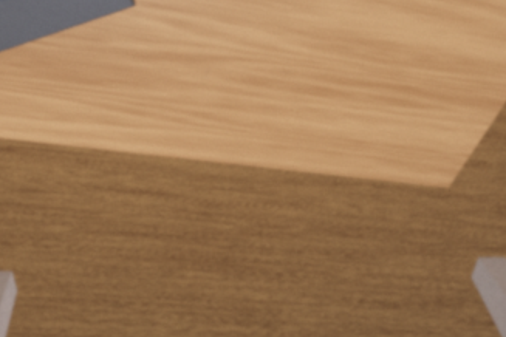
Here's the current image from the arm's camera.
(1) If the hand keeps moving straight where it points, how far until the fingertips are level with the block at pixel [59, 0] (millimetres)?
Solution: 226mm
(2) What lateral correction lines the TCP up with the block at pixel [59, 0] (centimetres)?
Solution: left by 6.8cm
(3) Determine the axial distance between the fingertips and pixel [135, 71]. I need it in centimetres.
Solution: 25.9cm
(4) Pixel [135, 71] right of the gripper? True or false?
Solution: false
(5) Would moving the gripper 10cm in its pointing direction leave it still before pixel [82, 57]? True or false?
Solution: true
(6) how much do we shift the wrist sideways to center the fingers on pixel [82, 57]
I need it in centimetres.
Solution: left by 6.5cm
